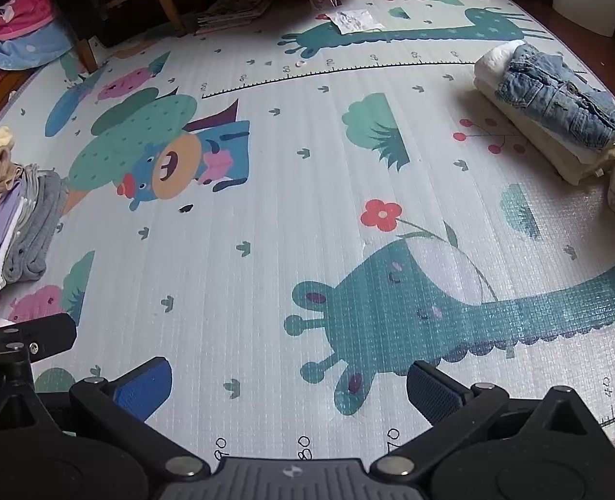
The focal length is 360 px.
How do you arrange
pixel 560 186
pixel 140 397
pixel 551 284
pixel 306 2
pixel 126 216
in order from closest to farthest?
1. pixel 140 397
2. pixel 551 284
3. pixel 560 186
4. pixel 126 216
5. pixel 306 2

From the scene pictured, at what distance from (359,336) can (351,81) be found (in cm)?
52.6

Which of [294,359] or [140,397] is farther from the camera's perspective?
[294,359]

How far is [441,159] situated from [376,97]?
198mm

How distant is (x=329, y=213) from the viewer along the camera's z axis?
1.675ft

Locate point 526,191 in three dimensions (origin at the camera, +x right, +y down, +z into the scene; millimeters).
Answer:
(343, -97, 485)

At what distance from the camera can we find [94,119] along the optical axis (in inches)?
31.92

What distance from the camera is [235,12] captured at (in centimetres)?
95.4

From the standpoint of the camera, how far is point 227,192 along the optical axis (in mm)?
565

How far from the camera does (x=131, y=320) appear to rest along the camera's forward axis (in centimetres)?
46.8

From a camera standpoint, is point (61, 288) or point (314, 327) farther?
point (61, 288)

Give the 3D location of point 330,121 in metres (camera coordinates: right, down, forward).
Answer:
(0.044, -0.231, 0.619)

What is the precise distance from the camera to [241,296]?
46.1cm

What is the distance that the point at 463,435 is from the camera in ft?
0.209

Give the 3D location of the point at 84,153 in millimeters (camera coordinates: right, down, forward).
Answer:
(-533, -246, 731)

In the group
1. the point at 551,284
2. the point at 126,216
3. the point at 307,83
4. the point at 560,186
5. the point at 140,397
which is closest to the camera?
the point at 140,397

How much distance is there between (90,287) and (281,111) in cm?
47.0

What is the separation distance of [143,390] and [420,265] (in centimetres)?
40.0

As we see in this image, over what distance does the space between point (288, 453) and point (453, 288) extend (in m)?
0.278

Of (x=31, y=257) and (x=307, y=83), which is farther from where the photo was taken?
(x=307, y=83)

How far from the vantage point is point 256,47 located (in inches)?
32.99

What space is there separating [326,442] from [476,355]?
0.652ft

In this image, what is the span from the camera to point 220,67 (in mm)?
809
